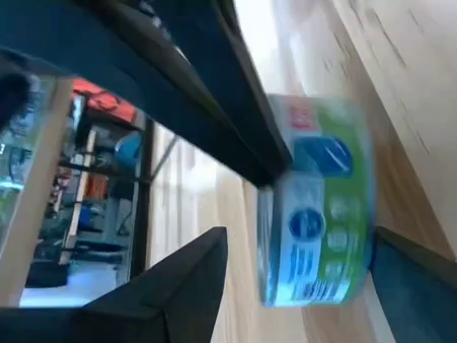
Question: Where does the green-labelled Bumble Bee tuna tin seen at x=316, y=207 sit laterally compared with the fingertips? Reply in plain English.
Answer: I'd say 0.3 cm right.

Question: In camera terms, does the TCP go up or down to point at the green-labelled Bumble Bee tuna tin? Reply in plain English.
Answer: It's up.

